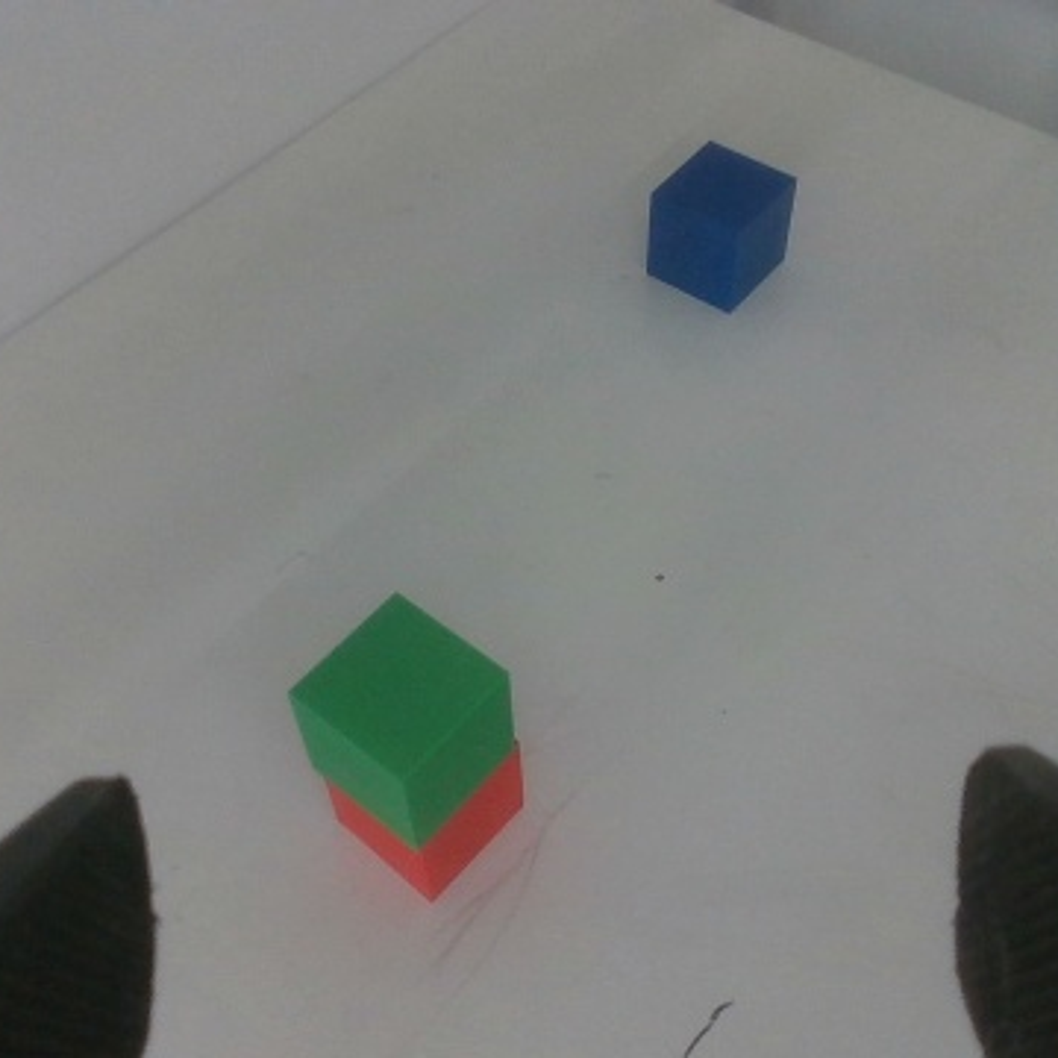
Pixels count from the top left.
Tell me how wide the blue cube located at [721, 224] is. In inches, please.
2.9 inches

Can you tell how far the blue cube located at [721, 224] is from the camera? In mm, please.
632 millimetres

